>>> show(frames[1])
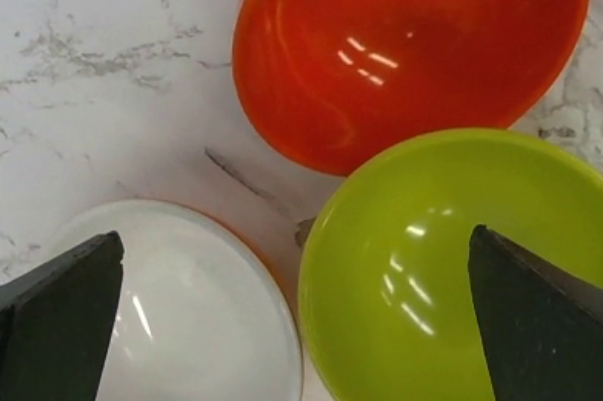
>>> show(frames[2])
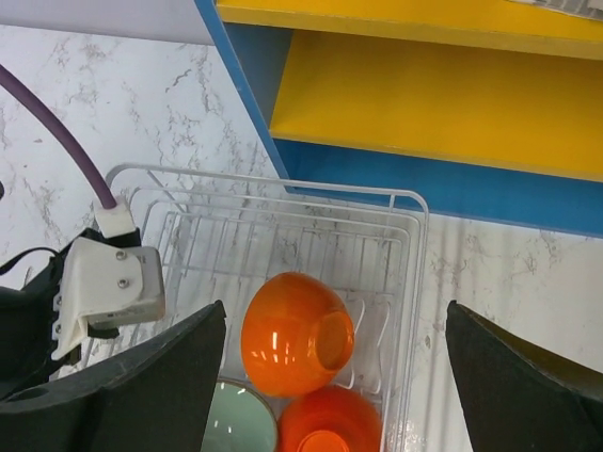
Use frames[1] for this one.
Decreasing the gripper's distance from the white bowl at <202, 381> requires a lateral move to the left.
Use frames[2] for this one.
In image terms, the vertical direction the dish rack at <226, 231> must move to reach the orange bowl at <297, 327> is down.
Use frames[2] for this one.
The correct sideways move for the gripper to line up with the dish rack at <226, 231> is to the left.
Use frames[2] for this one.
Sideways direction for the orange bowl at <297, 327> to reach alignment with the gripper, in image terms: right.
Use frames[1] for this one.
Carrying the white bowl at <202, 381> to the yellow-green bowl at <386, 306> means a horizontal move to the right in the frame.
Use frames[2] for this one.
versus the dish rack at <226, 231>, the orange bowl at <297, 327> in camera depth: closer
